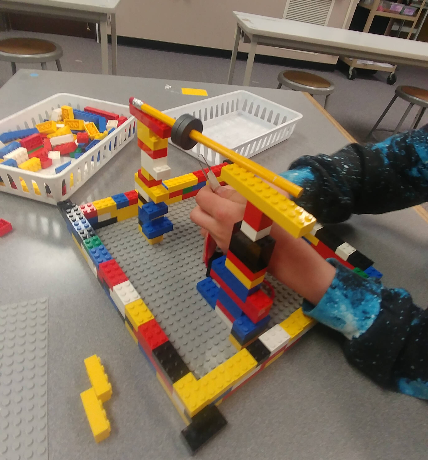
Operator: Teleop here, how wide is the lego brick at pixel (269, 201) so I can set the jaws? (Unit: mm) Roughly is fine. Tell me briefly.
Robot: Probably around 15 mm.
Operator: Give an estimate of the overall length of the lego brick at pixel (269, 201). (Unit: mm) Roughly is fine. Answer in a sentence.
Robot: That's around 64 mm.
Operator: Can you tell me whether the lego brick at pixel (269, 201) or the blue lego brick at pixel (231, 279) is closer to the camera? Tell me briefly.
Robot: The lego brick.
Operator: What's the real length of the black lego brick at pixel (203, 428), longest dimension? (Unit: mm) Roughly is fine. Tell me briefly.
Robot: 32 mm.
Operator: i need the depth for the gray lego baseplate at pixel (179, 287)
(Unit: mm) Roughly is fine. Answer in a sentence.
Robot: Its depth is about 373 mm.
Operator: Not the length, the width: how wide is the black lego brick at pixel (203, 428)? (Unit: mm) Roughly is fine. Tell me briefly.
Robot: Approximately 18 mm.
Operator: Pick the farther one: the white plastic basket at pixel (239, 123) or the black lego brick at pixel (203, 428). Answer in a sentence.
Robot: The more distant is the white plastic basket.
